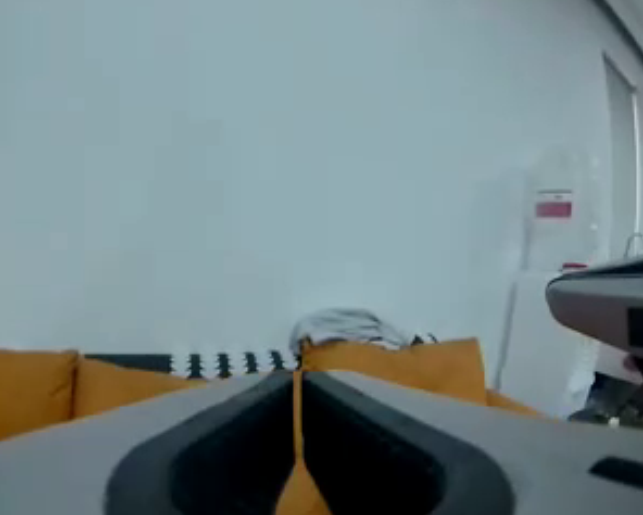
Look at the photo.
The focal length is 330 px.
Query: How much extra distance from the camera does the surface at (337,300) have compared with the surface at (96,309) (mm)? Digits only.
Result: 256
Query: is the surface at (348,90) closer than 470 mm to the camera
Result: no
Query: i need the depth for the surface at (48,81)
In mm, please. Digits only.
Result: 521
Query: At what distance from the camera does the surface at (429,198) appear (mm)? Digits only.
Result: 994
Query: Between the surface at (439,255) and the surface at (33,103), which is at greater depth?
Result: surface at (439,255)
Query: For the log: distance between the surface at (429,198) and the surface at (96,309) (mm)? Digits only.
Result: 954
